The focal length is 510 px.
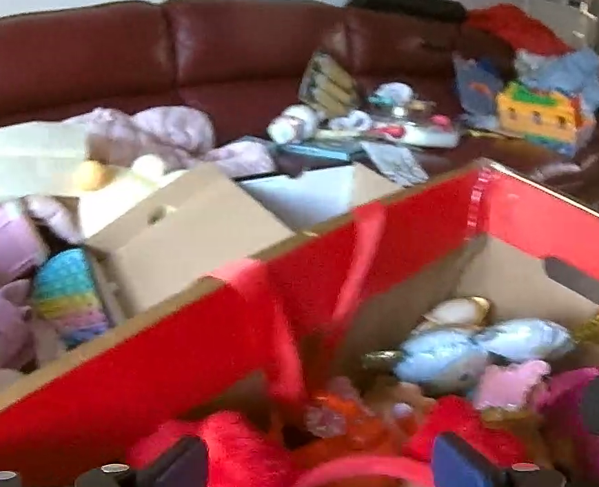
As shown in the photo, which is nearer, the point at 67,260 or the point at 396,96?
the point at 67,260

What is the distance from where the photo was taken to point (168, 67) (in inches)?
51.96

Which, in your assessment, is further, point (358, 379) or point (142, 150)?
point (142, 150)

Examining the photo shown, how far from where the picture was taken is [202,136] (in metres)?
1.26

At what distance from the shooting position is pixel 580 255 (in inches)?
16.31

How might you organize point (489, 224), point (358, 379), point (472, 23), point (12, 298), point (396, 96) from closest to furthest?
point (358, 379) < point (489, 224) < point (12, 298) < point (396, 96) < point (472, 23)

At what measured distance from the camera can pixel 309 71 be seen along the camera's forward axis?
5.146ft

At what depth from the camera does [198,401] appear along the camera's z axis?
0.28 metres

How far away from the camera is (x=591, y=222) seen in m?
0.40

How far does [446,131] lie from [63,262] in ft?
4.13

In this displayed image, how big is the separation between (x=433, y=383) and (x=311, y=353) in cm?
11.9

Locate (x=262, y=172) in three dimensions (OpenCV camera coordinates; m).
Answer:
(-0.080, -0.153, 1.105)

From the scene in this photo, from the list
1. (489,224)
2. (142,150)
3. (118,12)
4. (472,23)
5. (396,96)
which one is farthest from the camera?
(472,23)

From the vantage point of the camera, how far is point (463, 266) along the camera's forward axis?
489 millimetres

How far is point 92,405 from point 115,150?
81.9 cm

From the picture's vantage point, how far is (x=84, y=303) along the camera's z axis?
0.60 m

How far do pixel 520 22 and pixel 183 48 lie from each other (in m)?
1.99

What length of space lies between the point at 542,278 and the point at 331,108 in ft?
3.92

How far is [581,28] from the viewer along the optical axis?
266.2 centimetres

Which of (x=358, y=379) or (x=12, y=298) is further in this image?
(x=12, y=298)

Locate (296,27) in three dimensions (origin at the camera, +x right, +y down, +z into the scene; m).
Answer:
(-0.017, -0.699, 1.565)

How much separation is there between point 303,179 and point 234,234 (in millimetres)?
187

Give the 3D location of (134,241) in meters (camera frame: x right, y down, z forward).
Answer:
(-0.230, -0.008, 0.695)
